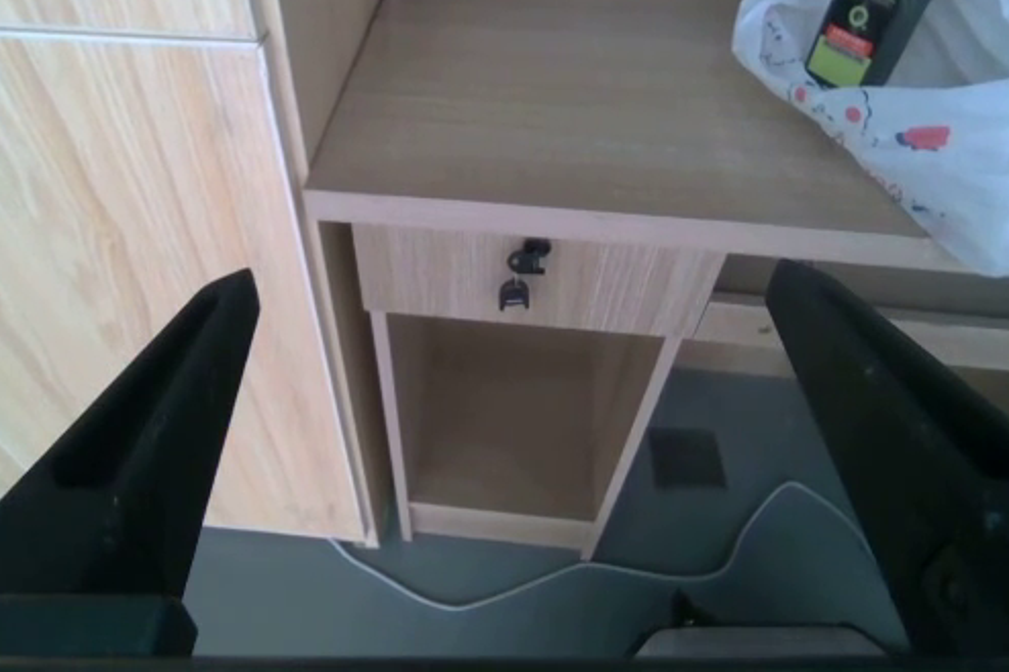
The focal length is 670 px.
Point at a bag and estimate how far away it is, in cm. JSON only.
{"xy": [971, 137], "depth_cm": 40.6}
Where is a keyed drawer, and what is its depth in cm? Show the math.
Pixel: (632, 291)
Edges: (361, 268), (707, 296)
Apparent size = √((707 − 361)² + (296 − 268)²) = 347 px
Actual size ≈ 29.1 cm
Distance = focal length × actual size / apparent size = 670 × 29.1 / 347 = 56.2 cm
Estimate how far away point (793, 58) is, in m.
0.560
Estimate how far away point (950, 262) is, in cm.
46.6
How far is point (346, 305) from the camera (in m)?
0.642
